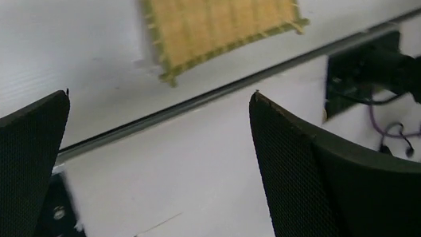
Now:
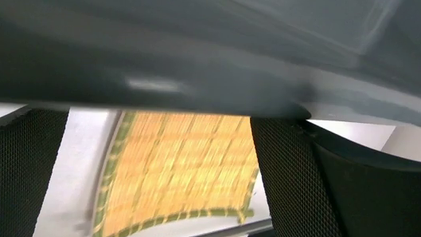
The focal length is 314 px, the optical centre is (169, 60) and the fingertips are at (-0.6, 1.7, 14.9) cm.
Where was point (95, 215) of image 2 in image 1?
[153, 48]
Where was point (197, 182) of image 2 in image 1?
[237, 8]
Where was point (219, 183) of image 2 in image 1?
[260, 5]
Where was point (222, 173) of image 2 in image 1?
out of view
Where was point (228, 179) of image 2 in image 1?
out of view
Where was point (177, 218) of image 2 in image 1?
[236, 45]
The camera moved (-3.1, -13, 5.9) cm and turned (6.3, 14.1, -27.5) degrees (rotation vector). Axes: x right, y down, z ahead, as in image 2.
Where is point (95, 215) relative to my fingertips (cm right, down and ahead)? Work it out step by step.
In image 1: (153, 48)
Lens distortion: small
Corrected for the turn = (153, 48) rotated by (-6.3, -14.1, 27.5) degrees = (75, 56)
Parallax in y = 56 - 215 = -159 px
Pixels from centre = 56 - 60 = -4 px
Depth = (focal length · move down - pixels from centre · move ahead) / parallax = (314 · (-13) - (-4) · 5.9) / (-159) = (-4082 - (-23.6)) / (-159) = -4058.4 / (-159) = 25.5 cm
Right of the camera = (x - centre x) · depth / focal length = (95 - 169) · 25.5 / 314 = -6.0 cm
Down from the camera = (y - centre y) · depth / focal length = (215 - 60) · 25.5 / 314 = 12.6 cm
Offset = (right, down, depth) - fingertips = (-6.0, 12.6, 25.5) - (-0.6, 1.7, 14.9) = (-5.4, 10.9, 10.6) cm
Between the fingers? no
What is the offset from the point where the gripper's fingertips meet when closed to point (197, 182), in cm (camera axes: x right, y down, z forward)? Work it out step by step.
In image 1: (237, 8)
Lens distortion: small
Corrected for the turn = (237, 8) rotated by (-6.3, -14.1, 27.5) degrees = (169, 61)
Parallax in y = 61 - 182 = -121 px
Pixels from centre = 61 - 60 = 1 px
Depth = (focal length · move down - pixels from centre · move ahead) / parallax = (314 · (-13) - 1 · 5.9) / (-121) = (-4082 - 5.9) / (-121) = -4087.9 / (-121) = 33.8 cm
Right of the camera = (x - centre x) · depth / focal length = (197 - 169) · 33.8 / 314 = 3.0 cm
Down from the camera = (y - centre y) · depth / focal length = (182 - 60) · 33.8 / 314 = 13.1 cm
Offset = (right, down, depth) - fingertips = (3.0, 13.1, 33.8) - (-0.6, 1.7, 14.9) = (3.6, 11.4, 18.9) cm
Between the fingers? no
